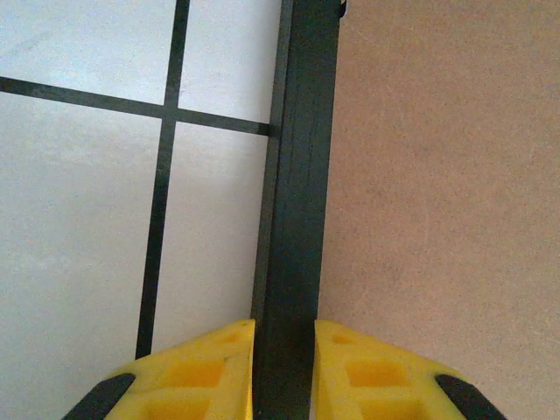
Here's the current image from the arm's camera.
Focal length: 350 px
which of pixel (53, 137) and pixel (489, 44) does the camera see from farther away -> I'd go with pixel (489, 44).
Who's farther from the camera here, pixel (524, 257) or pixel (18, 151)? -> Pixel (524, 257) is further.
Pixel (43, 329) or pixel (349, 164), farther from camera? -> My answer is pixel (349, 164).
